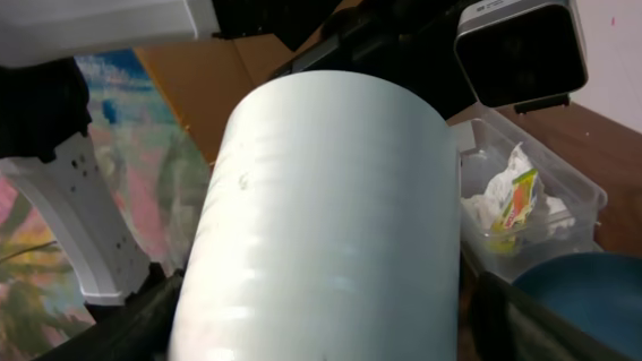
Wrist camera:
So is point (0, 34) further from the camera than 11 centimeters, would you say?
Yes
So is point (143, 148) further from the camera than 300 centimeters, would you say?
No
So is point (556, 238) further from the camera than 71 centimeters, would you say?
No
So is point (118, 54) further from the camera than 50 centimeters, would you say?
Yes
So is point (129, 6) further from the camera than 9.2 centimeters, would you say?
Yes
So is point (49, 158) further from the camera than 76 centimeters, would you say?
No
